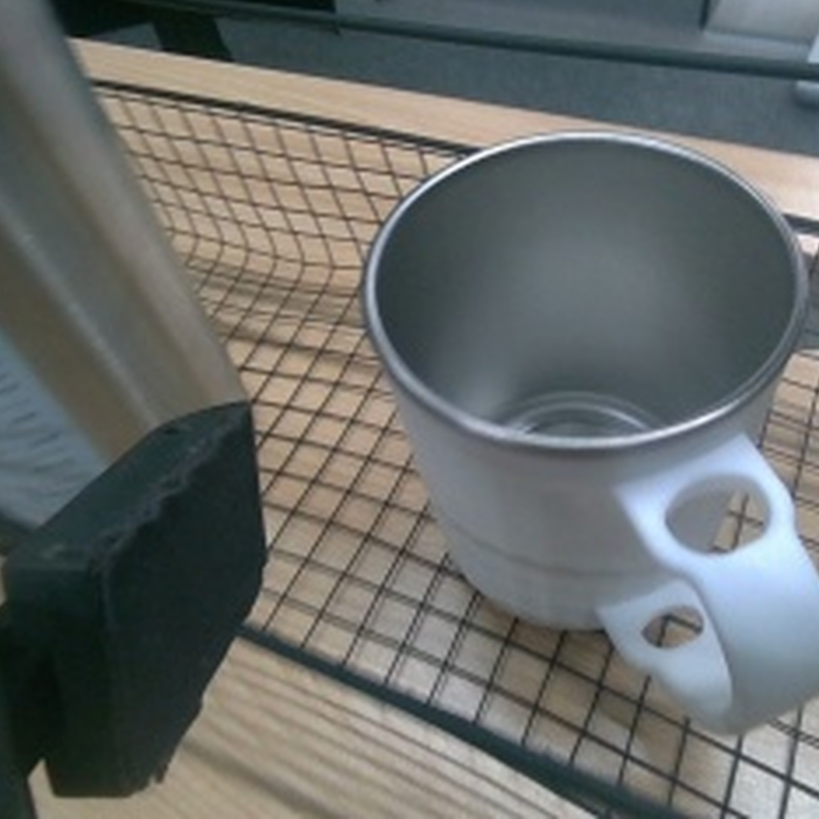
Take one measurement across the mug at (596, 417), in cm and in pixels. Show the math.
Real span: about 11.9 cm
Opposite edges: (572, 133), (617, 649)
Span in the image = sqrt((617 - 572)^2 + (649 - 133)^2) = 518 px
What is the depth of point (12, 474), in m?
0.195
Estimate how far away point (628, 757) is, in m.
0.189
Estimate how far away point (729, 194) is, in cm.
16.3
